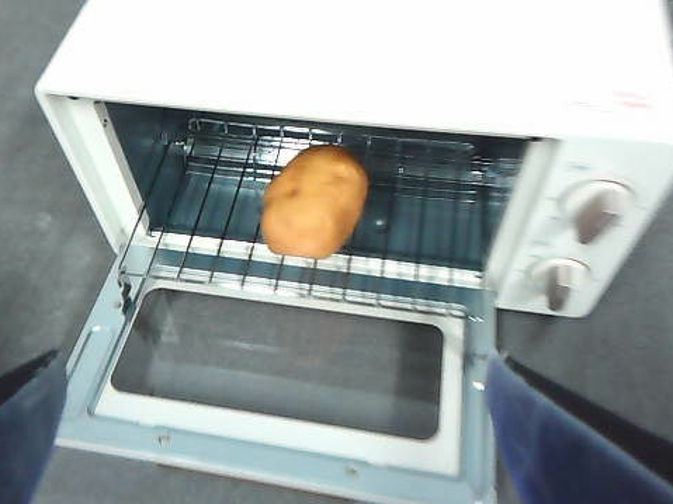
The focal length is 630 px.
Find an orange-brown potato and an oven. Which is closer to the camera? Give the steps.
Orange-brown potato: at (314, 200), depth ~ 39.9 cm
Oven: at (233, 358), depth ~ 48.0 cm
Depths: 39.9 < 48.0
Closer to the camera: orange-brown potato
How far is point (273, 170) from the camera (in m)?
0.532
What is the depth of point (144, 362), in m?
0.481
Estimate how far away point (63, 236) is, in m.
0.551
